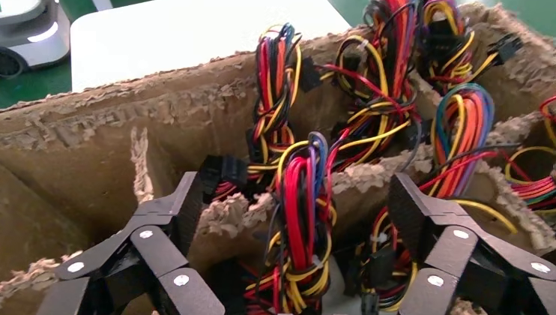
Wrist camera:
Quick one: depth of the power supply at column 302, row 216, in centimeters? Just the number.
16.5
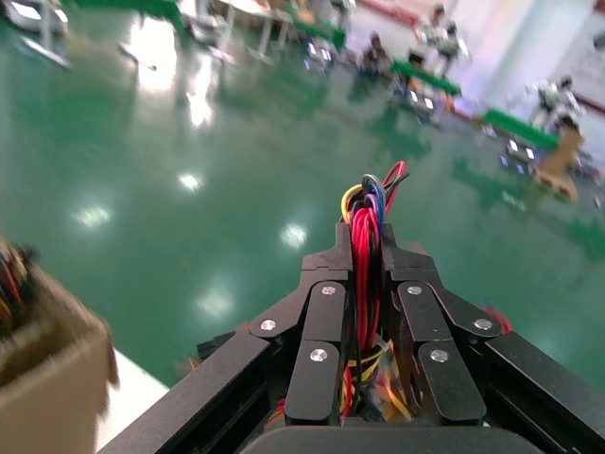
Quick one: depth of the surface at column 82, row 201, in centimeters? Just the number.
202.3
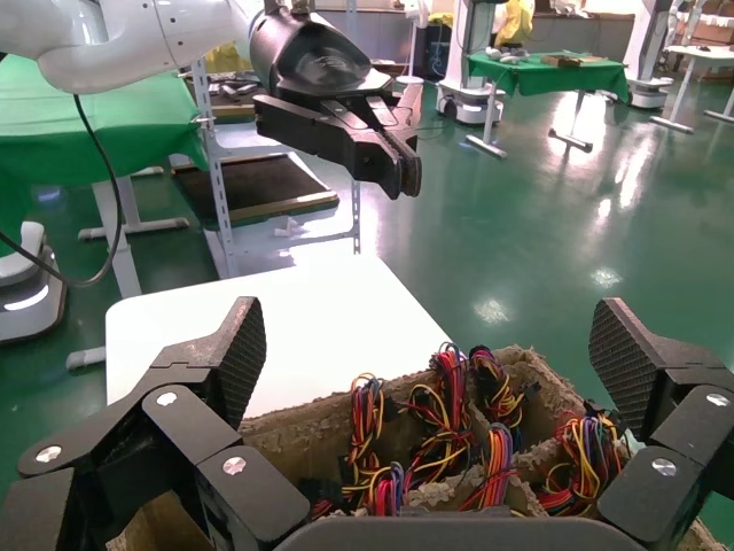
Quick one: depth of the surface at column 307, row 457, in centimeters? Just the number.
45.6
